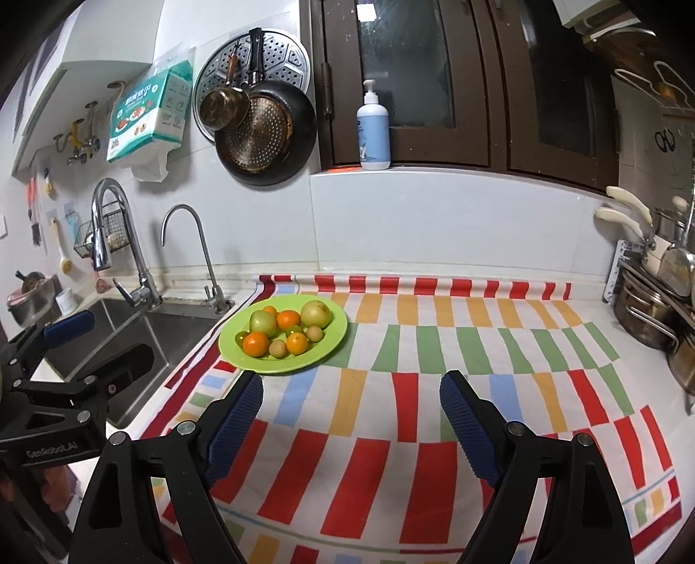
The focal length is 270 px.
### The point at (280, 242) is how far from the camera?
Looks like 569 millimeters.

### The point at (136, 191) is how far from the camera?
Looks like 558 millimeters.

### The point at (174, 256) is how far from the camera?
Looks like 645 millimeters.

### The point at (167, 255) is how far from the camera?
Looks like 650 millimeters.

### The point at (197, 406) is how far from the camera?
Looks like 305 millimeters.

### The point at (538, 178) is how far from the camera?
Looks like 442 millimeters.

